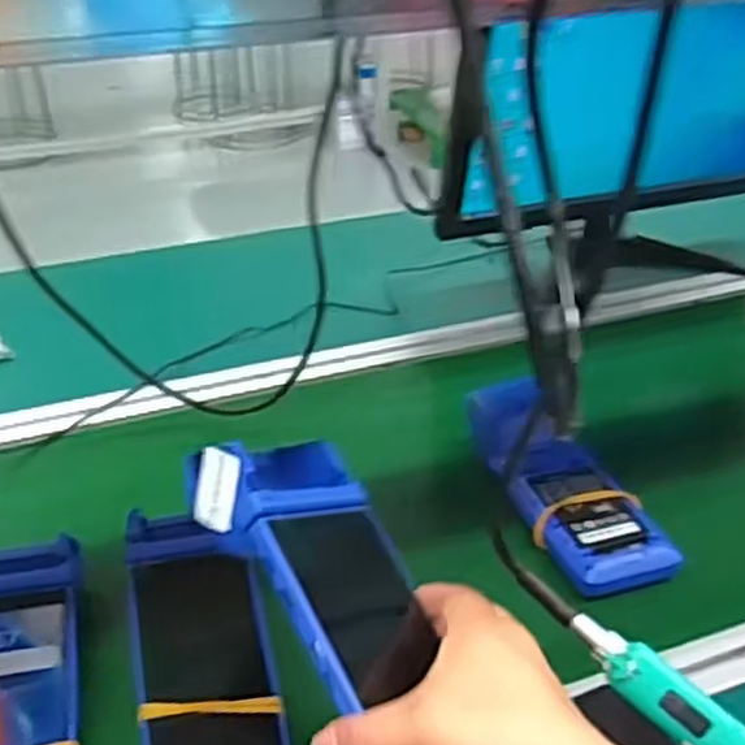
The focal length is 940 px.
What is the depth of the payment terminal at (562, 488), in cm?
71.9
